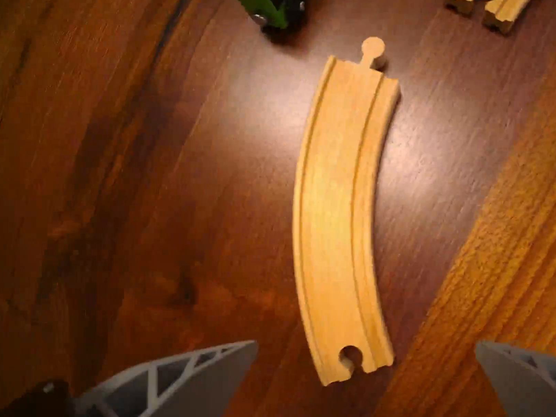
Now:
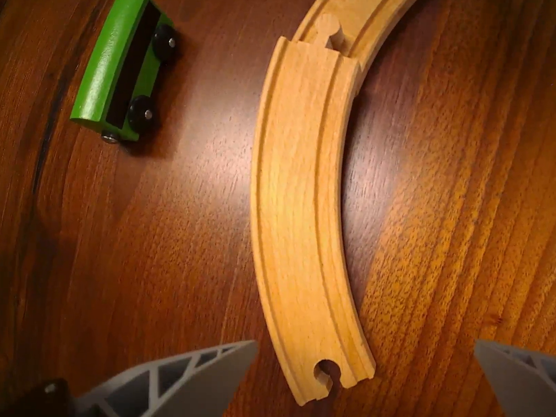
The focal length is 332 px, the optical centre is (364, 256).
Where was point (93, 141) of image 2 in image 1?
[231, 23]
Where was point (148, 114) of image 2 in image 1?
[302, 6]
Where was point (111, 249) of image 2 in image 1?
[234, 128]
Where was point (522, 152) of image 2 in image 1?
out of view
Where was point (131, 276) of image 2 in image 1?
[251, 156]
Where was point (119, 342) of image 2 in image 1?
[223, 218]
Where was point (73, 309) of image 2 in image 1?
[178, 179]
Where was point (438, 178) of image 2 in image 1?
out of view
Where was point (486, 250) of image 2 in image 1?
out of view
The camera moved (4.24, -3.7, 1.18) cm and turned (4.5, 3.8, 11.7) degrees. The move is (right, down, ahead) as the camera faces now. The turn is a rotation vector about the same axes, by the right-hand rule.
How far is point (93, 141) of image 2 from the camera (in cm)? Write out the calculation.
Match in image 1: (231, 23)
Lens distortion: too large to triangulate
Estimated depth ~ 17.1 cm
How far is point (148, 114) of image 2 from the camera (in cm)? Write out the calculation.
Match in image 1: (302, 6)
Lens distortion: too large to triangulate
Estimated depth ~ 15.8 cm
